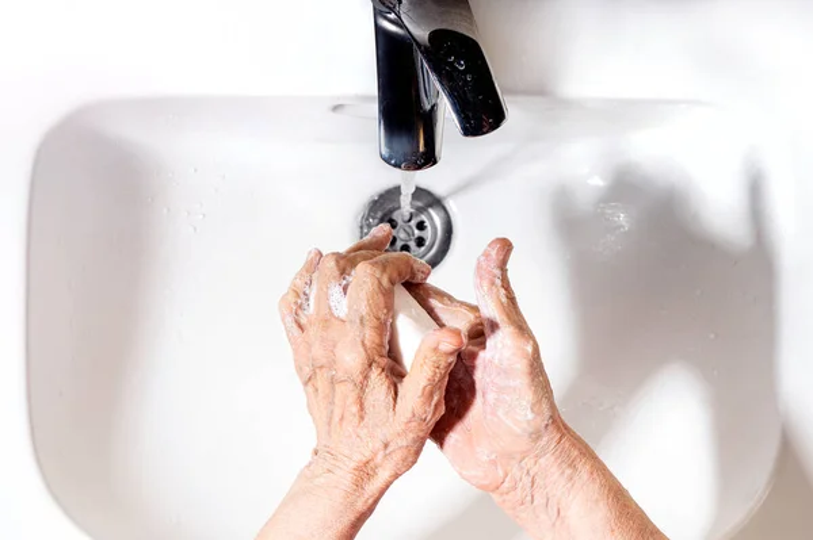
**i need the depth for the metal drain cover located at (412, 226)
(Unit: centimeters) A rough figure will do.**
Approximately 85 cm

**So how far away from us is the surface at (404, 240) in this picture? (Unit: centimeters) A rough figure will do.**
Approximately 85 cm

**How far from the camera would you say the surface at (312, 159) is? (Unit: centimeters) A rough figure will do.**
Approximately 85 cm

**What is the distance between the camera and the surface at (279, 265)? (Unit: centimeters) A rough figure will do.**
Approximately 84 cm

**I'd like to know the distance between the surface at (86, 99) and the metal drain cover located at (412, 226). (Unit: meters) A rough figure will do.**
Approximately 0.25 m

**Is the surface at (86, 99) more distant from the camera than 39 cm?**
Yes

